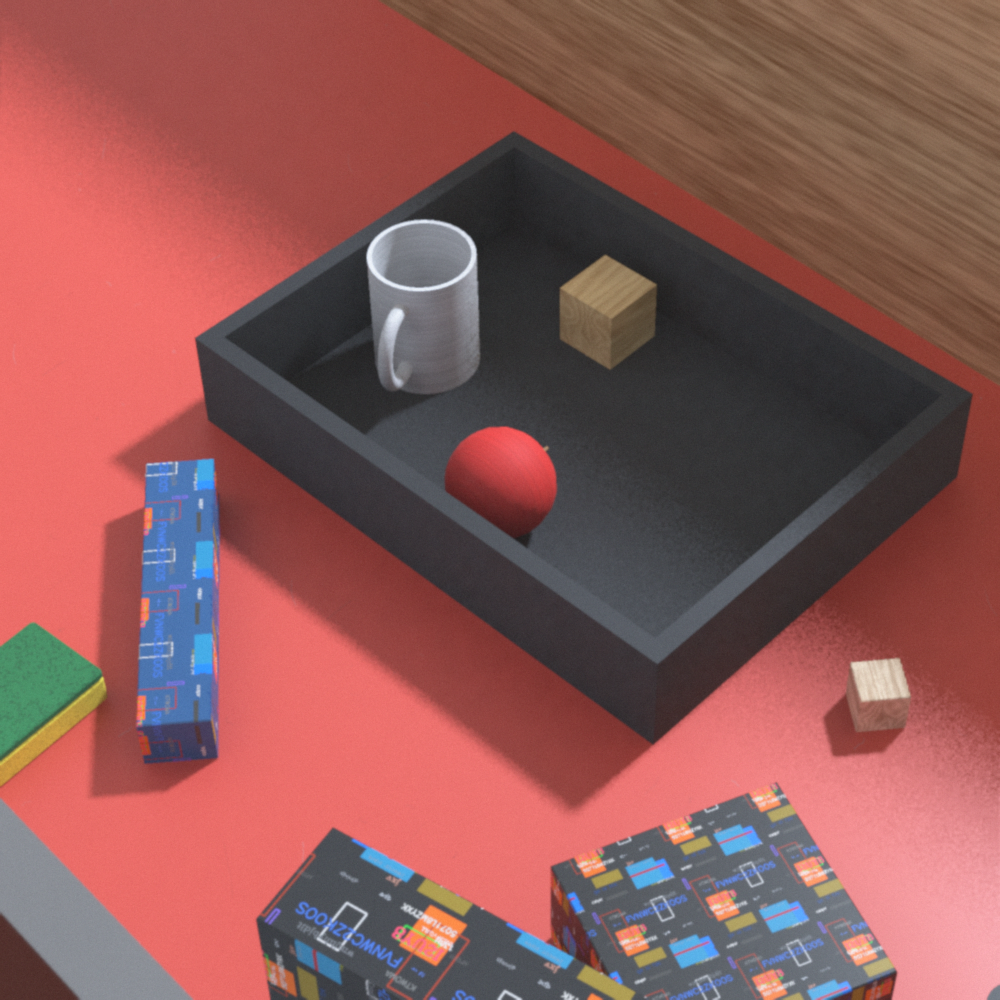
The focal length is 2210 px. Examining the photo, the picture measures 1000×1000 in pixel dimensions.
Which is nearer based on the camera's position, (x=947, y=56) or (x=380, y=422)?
(x=380, y=422)

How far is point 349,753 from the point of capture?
1.298 meters

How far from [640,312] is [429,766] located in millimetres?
382

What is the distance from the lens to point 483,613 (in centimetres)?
136.0

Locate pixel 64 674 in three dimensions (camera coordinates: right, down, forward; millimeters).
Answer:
(-258, 103, 1309)

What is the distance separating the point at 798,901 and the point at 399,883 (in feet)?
0.854

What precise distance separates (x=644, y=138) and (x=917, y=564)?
0.681m

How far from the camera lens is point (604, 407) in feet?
4.889

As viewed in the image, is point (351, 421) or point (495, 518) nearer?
point (495, 518)

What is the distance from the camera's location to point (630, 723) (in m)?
1.303

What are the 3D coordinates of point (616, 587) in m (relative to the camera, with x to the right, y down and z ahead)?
(0.073, 0.055, 1.379)

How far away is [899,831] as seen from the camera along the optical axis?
4.110 feet

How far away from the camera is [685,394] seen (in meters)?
1.497

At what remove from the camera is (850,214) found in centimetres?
179.8

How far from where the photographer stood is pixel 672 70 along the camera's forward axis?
6.149ft

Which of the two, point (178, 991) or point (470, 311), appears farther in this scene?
point (470, 311)

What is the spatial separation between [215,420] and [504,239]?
27.0cm
